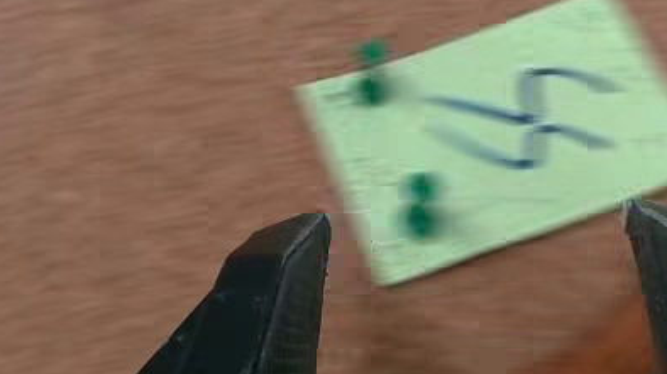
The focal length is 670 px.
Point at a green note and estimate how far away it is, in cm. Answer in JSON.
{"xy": [544, 117], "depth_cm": 14.9}
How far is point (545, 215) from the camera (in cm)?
13.8
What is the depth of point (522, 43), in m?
0.159
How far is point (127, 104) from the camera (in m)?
0.151
